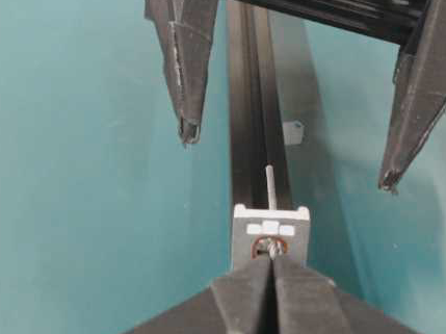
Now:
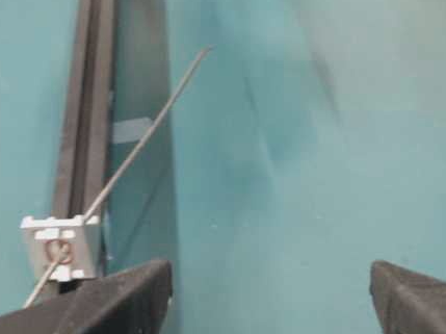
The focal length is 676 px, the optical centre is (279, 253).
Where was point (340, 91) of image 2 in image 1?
out of view
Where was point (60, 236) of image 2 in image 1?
[279, 232]
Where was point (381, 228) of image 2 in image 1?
out of view
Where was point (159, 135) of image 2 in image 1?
[316, 139]
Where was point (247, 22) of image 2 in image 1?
hidden
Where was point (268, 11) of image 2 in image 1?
hidden
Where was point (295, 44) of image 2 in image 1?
out of view
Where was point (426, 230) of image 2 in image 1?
out of view
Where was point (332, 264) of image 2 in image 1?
out of view
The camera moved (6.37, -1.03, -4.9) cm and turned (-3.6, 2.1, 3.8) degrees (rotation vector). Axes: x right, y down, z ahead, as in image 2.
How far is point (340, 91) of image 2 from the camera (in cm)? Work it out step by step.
Same point in image 1: out of view, so can't triangulate
Estimated depth ≈ 38.5 cm
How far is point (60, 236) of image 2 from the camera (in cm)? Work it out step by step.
Same point in image 1: (279, 232)
Lens distortion: small
Without the rotation = (279, 232) rotated by (3.6, -2.1, -3.8) degrees = (251, 190)
Parallax in x = 251 − 60 = 191 px
Pixels from centre = 251 − 279 = -28 px
Depth = (focal length × move right − pixels from centre × move ahead) ÷ parallax = (676 × 6.37 − (-28) × (-4.9)) ÷ 191 = (4306.12 − 137.2) ÷ 191 = 4168.92 ÷ 191 = 21.8 cm
